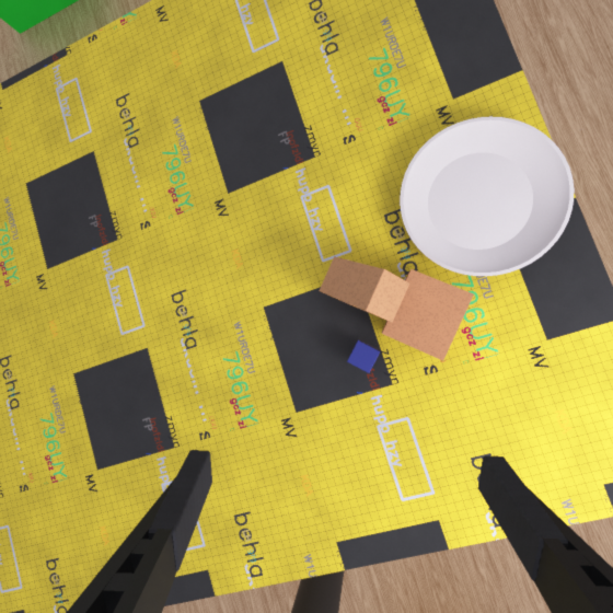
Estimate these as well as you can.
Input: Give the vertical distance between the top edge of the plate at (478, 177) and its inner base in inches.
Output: 0.7
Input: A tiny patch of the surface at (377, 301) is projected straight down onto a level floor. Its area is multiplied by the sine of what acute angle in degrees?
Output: 46
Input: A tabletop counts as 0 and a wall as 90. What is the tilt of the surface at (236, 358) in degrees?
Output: 0
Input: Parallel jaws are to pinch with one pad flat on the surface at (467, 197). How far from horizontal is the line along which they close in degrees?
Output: 90
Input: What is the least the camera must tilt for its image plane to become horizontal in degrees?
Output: 12
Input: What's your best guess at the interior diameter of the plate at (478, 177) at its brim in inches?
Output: 7.0
